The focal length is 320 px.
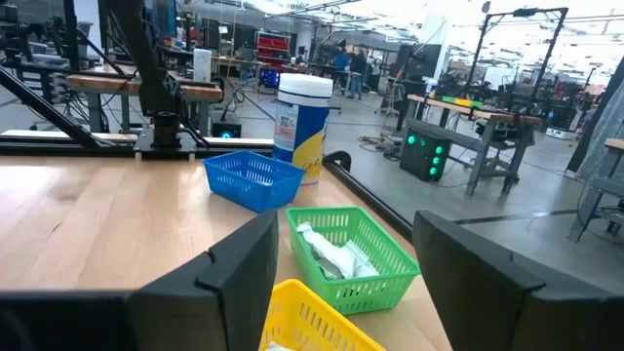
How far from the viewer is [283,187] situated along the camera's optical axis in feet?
1.761

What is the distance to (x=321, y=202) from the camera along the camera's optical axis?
2.018 ft

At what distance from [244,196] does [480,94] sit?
318.1cm

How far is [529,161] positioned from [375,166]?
2.401 meters

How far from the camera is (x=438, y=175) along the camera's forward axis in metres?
3.043

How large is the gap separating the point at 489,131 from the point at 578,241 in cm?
104.8

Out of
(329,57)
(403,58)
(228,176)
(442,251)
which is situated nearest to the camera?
(442,251)

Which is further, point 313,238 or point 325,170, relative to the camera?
point 325,170

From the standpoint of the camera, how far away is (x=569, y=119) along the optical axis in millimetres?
3969

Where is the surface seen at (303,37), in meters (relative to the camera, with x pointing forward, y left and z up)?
(4.091, 0.122, 1.799)

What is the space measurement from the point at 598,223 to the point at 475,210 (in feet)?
3.633

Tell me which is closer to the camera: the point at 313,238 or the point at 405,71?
the point at 313,238

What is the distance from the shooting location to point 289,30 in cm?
401.3

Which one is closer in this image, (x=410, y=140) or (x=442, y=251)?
(x=442, y=251)

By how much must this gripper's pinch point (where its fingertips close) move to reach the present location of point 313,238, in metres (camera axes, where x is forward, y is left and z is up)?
(0.308, 0.010, -0.063)

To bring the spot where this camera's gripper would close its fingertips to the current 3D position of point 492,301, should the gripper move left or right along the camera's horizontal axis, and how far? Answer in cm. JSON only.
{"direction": "right", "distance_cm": 2.6}

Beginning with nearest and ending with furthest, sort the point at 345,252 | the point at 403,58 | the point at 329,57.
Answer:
the point at 345,252, the point at 403,58, the point at 329,57

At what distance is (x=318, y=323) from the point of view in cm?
26.4

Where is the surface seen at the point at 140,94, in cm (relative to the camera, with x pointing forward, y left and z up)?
(62.7, 34.3, 16.4)

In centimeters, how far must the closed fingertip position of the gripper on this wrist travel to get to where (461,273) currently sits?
4.2

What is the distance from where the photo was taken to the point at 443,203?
2591 millimetres

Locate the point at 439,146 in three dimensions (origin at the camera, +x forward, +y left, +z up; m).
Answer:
(2.916, -1.162, 0.275)

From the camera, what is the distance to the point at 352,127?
410.4 centimetres

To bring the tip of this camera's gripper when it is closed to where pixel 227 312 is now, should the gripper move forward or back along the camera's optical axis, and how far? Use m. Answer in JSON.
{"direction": "back", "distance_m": 0.045}

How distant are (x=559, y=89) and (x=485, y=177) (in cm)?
209.2

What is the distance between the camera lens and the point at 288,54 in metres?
4.075

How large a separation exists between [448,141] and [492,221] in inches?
33.71
